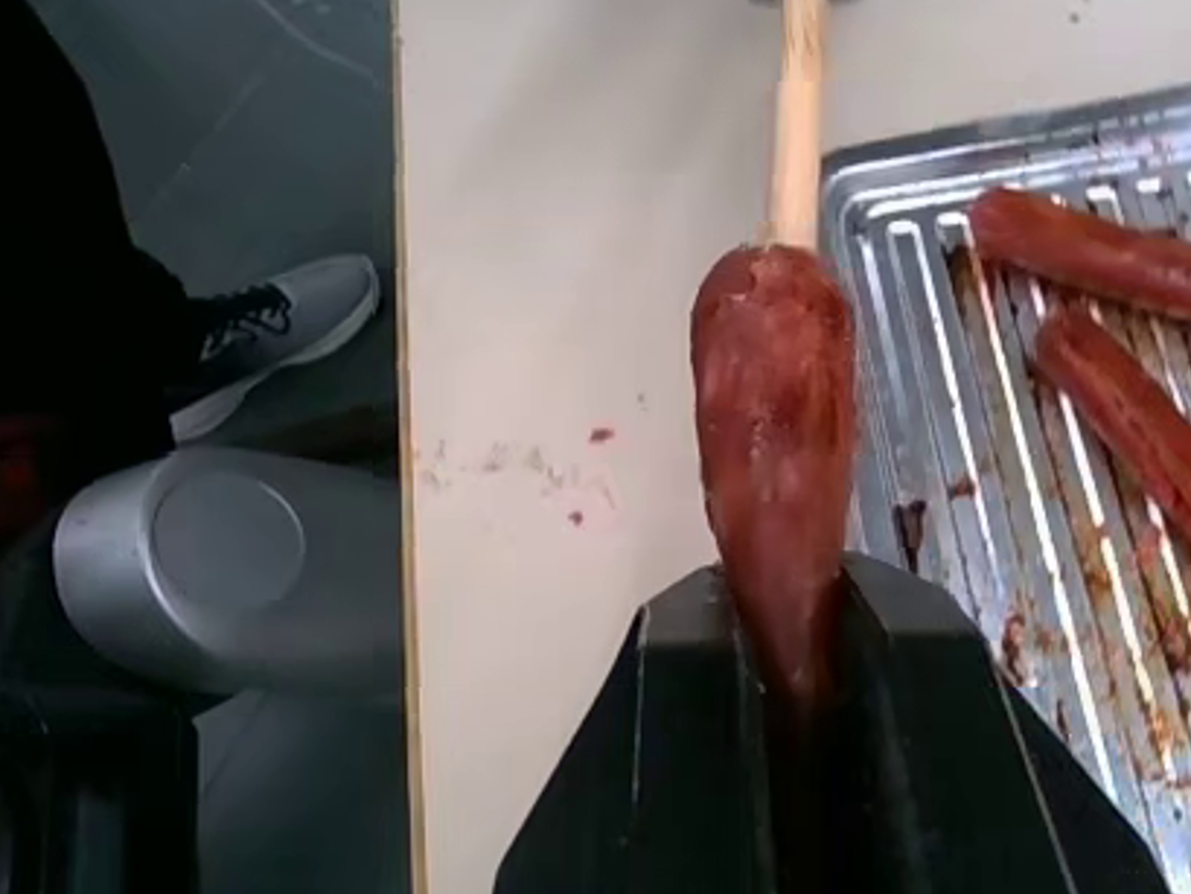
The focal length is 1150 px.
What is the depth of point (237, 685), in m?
0.422
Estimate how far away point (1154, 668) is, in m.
0.237
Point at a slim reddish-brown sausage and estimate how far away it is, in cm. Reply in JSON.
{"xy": [776, 327], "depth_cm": 9.2}
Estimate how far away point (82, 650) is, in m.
0.402
